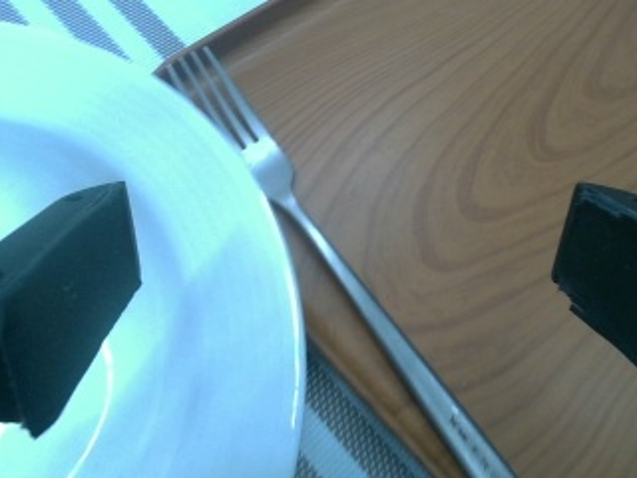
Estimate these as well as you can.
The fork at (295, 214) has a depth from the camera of sixteen centimetres.
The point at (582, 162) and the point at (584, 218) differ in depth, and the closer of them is the point at (584, 218).
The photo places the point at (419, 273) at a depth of sixteen centimetres.
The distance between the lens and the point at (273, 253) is twelve centimetres.
